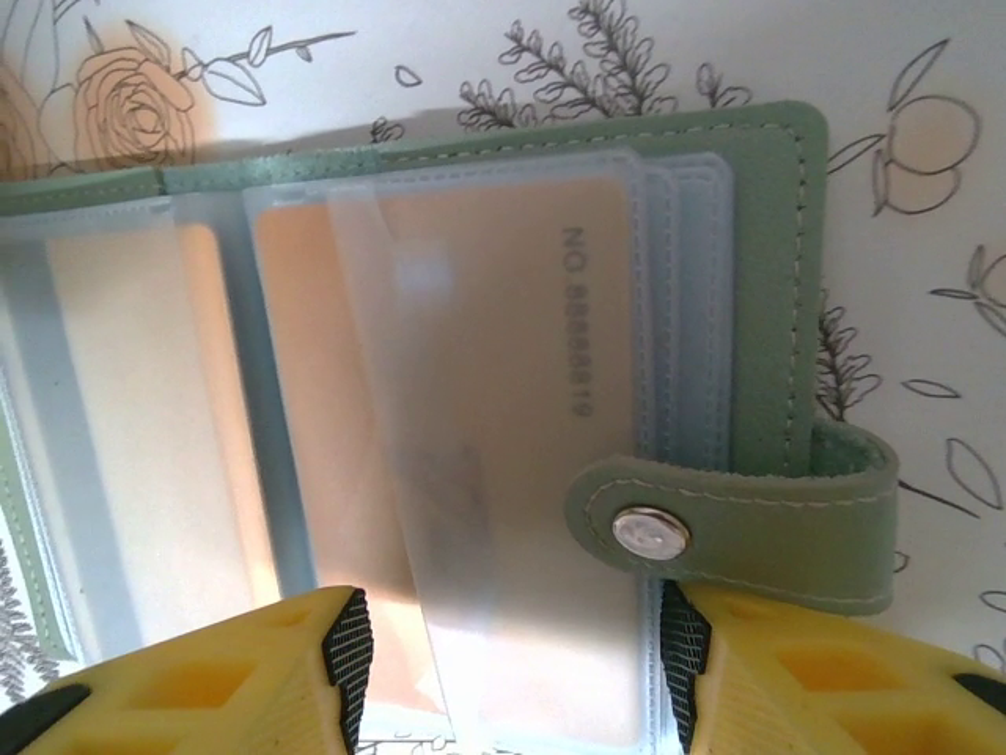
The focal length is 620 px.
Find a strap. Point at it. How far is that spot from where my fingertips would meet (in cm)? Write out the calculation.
Where the fingertips would meet: pixel (515, 611), depth ≈ 9.3 cm
Strap: pixel (808, 541), depth ≈ 7.2 cm
Ahead = object depth - fingertip depth = 7.2 - 9.3 = -2.1 cm
Right of the fingertips ≈ 3.4 cm
Down from the fingertips ≈ -1.6 cm
Total distance = sqrt(ahead^2 + right^2 + down^2) = sqrt((-2.1)^2 + 3.4^2 + (-1.6)^2) = 4.3 cm
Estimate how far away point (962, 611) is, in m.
0.09
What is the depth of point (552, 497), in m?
0.09
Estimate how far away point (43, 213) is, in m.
0.10
